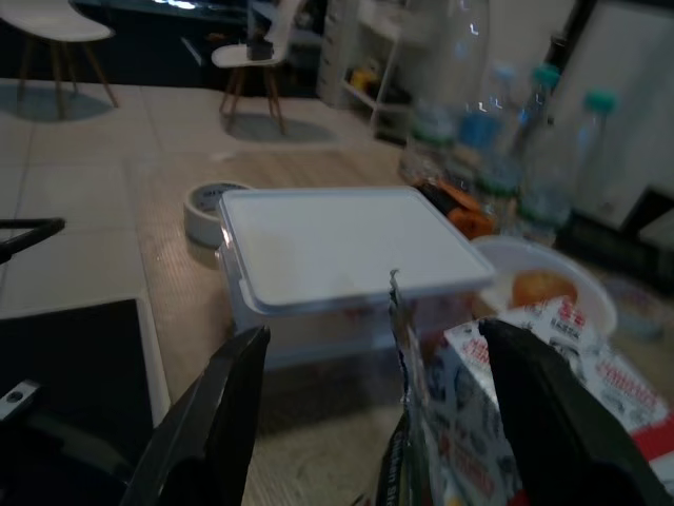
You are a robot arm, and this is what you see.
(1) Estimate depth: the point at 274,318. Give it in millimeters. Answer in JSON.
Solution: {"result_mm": 285}
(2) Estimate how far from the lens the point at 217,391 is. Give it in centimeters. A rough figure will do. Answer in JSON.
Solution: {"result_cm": 8}
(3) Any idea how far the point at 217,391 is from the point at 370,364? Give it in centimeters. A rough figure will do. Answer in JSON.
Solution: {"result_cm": 31}
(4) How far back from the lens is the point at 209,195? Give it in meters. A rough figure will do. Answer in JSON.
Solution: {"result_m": 0.52}
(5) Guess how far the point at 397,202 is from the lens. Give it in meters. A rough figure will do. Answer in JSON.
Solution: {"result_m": 0.42}
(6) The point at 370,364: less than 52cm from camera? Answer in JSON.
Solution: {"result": true}
